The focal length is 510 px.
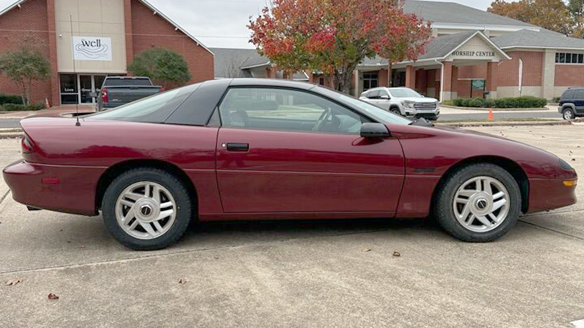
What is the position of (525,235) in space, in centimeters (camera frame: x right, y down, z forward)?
(222, 68, 482)

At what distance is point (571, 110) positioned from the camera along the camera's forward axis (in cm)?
2314

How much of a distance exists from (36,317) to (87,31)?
36.5 metres

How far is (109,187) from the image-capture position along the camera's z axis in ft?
13.8

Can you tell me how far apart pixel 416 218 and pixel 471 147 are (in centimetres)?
108

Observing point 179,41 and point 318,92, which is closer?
point 318,92

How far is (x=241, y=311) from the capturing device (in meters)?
3.20

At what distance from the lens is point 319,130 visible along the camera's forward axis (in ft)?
14.7

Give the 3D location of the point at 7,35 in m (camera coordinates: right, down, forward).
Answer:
(-19.50, -8.84, 34.66)

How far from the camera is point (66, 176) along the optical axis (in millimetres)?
4148

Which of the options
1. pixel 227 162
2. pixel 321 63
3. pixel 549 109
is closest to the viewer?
pixel 227 162

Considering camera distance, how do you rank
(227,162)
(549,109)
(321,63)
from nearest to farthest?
(227,162) < (321,63) < (549,109)

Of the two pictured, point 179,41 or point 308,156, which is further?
point 179,41

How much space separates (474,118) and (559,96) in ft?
76.9

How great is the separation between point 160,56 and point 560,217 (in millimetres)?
32574

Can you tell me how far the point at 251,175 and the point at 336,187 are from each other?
729 mm

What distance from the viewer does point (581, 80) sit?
144 ft

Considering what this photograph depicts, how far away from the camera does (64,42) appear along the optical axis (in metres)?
35.8

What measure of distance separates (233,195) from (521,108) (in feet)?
111

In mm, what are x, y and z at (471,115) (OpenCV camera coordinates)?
(9405, -2545, 26484)

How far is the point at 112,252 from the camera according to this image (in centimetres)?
428

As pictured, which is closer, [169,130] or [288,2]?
[169,130]

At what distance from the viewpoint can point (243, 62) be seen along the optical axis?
172 ft
